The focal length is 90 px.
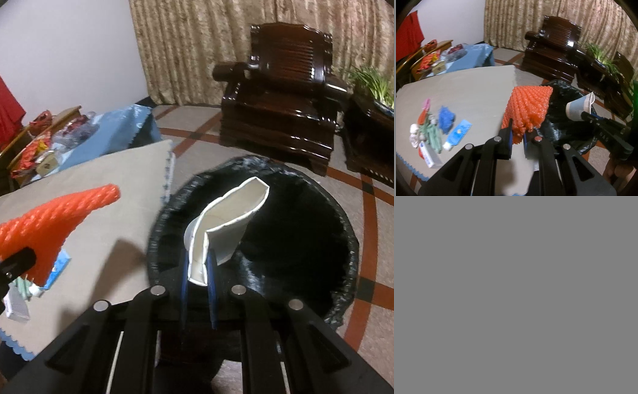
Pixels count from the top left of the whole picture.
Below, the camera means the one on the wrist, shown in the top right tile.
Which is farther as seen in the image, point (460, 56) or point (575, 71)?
point (575, 71)

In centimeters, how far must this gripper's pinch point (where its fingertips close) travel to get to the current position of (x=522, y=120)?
2.5

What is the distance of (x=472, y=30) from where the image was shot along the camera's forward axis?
5.272 ft

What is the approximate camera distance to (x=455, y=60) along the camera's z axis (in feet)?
1.96

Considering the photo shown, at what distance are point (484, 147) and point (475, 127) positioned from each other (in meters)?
0.26

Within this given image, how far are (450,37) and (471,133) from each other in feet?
6.72

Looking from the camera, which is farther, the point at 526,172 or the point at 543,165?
the point at 526,172

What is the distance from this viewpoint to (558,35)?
1264 mm

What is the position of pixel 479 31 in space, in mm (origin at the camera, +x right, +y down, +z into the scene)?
(-1007, -1780, 1796)

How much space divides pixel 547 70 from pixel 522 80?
393mm

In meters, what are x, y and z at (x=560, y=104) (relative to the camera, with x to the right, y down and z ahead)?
(0.221, 0.028, 0.449)

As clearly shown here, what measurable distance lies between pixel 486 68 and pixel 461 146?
17.38 inches

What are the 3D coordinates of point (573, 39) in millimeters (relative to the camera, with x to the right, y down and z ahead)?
(986, -1052, 1163)

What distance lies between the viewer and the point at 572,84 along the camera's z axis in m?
1.32

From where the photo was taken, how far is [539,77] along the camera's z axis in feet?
4.42

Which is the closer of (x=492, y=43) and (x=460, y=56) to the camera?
(x=460, y=56)

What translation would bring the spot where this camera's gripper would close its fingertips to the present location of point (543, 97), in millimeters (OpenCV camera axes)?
(38, -37, 4)

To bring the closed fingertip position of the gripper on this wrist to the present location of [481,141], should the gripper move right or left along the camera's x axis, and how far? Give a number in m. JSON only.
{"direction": "left", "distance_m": 0.116}

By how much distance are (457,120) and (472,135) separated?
0.305ft

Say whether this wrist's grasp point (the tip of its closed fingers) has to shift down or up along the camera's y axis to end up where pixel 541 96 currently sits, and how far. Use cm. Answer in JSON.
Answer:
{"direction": "up", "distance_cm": 3.9}

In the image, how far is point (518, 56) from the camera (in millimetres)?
1773

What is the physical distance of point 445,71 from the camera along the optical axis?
495mm

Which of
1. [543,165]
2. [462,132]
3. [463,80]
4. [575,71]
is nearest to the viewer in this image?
[543,165]

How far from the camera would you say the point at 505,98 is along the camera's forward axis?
1.251 ft

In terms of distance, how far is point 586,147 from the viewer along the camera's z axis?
222mm

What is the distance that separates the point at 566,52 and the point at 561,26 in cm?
53.0

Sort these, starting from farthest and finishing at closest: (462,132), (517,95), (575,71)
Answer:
(575,71)
(462,132)
(517,95)
